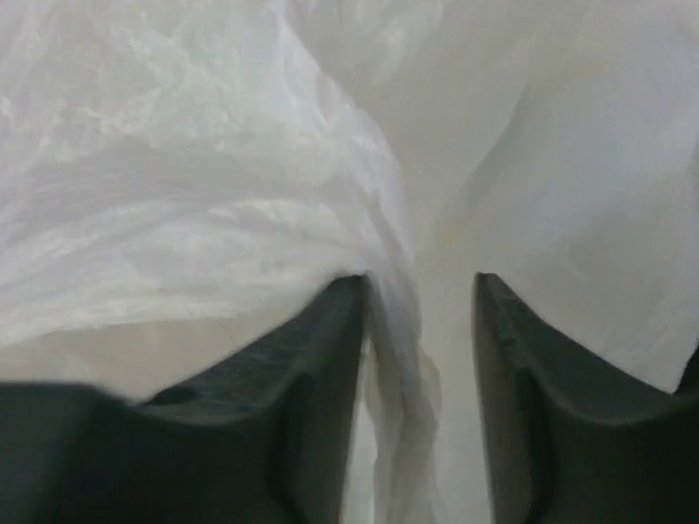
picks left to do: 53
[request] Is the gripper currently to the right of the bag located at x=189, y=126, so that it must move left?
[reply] Yes.
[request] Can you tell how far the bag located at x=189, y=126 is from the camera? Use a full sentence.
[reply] The estimated depth of the bag located at x=189, y=126 from the camera is 32.0 cm.
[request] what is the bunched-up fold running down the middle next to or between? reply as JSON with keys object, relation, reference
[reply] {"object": "bunched-up fold", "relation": "between", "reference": "the two dark gripper fingers"}
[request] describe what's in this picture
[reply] A thin, whitish, translucent plastic bag or sheet, creased and bunched, fills most of the view, with two dark gripper fingers at the bottom.
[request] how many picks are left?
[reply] There are 53 picks left.
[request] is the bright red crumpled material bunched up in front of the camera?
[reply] There's crumpled material bunched up in view, but it's whitish and not red.
